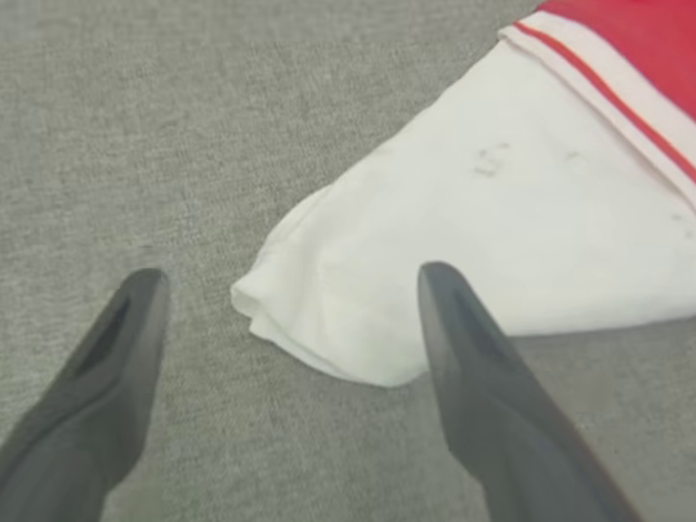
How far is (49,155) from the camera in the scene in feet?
0.559

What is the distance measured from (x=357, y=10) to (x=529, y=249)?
10.0cm

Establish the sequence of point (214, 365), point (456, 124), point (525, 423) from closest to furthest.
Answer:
point (525, 423) → point (214, 365) → point (456, 124)

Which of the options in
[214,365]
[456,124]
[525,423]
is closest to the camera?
[525,423]

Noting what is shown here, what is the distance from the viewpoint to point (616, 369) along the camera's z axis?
16.8cm

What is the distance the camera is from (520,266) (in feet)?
0.527

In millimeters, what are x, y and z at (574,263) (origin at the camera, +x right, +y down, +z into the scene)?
(57, 1, 161)

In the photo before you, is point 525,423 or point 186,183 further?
point 186,183

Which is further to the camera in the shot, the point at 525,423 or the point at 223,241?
the point at 223,241

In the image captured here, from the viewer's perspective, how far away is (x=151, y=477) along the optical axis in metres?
0.144

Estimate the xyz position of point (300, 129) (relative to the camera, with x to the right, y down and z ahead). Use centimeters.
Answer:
(-1.4, -3.9, 18.3)

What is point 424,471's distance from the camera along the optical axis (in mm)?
153

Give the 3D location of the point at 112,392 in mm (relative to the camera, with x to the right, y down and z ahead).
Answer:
(-30, 17, 79)

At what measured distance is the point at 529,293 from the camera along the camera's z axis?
159 millimetres

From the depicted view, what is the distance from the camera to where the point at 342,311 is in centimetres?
15.6

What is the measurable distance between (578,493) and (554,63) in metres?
0.154

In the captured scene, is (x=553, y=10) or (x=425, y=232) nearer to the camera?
(x=425, y=232)

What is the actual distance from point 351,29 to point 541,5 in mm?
64

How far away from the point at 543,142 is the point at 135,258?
115 mm

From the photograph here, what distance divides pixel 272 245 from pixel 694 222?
0.357ft

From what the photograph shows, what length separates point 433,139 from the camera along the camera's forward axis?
179 millimetres

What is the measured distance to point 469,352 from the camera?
8.6 cm

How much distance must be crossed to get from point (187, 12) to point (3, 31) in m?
0.057
